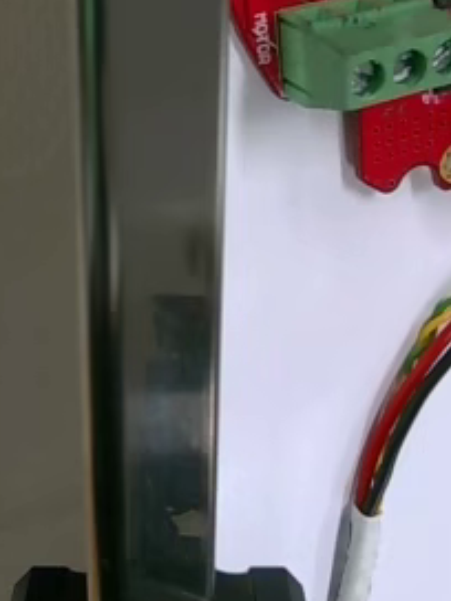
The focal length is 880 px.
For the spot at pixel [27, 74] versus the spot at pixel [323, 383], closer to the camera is the spot at pixel [27, 74].
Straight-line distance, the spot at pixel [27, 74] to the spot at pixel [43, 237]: 0.023 metres.
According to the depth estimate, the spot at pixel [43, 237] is 0.117 metres from the camera.
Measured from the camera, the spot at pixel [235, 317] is 0.145 metres away.
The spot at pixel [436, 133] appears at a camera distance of 0.141 metres.
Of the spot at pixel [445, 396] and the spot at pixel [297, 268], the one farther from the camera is the spot at pixel [445, 396].
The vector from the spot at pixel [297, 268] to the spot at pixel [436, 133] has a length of 0.031 metres.
